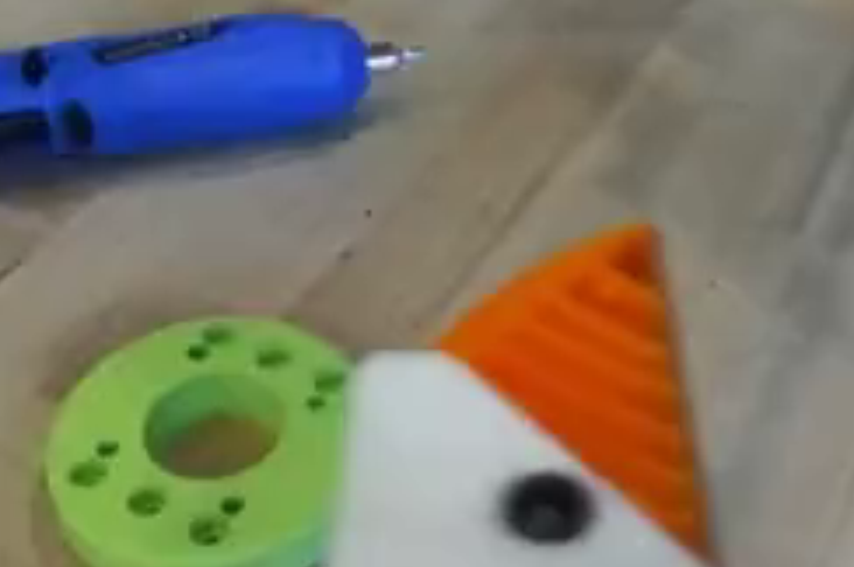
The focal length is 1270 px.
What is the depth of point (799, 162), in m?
0.487
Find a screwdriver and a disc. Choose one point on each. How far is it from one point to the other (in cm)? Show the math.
Screwdriver: pixel (75, 103), depth ≈ 43.9 cm
Disc: pixel (204, 456), depth ≈ 35.8 cm
Gap in the image plane ≈ 12.3 cm
Depth gap = 43.9 - 35.8 = 8.1 cm
Total distance = sqrt(gap in the image plane^2 + depth gap^2) = sqrt(12.3^2 + 8.1^2) = 14.7 cm
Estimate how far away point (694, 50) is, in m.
0.547
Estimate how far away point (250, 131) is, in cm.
46.3
